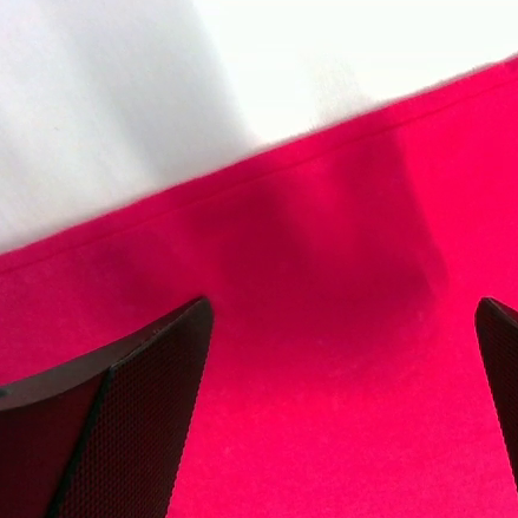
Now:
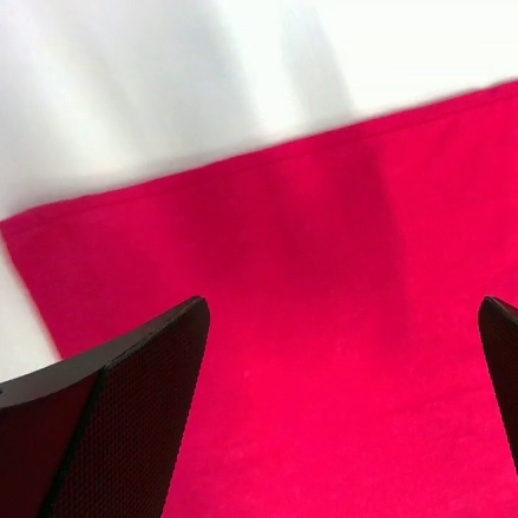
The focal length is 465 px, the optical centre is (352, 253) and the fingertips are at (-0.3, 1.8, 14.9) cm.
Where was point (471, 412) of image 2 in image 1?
[496, 453]
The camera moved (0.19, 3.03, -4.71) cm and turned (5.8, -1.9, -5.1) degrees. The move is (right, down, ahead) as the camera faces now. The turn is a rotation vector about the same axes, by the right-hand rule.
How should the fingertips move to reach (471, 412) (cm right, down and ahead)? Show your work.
Match in image 1: (496, 453)
Lens distortion: small
Corrected for the turn = (496, 453) rotated by (-5.8, 1.9, 5.1) degrees = (499, 528)
Shift in y = 528 - 412 = 116 px
Pixels from centre = 528 - 253 = 275 px
Depth = (focal length * move down - pixels from centre * move ahead) / shift = (465 * 3.03 - 275 * (-4.71)) / 116 = (1408.95 - (-1295.25)) / 116 = 2704.2 / 116 = 23.3 cm
Right of the camera = (x - centre x) * depth / focal length = (471 - 352) * 23.3 / 465 = 6.0 cm
Down from the camera = (y - centre y) * depth / focal length = (412 - 253) * 23.3 / 465 = 8.0 cm
Offset = (right, down, depth) - fingertips = (6.0, 8.0, 23.3) - (-0.3, 1.8, 14.9) = (6.3, 6.2, 8.4) cm
Between the fingers? no
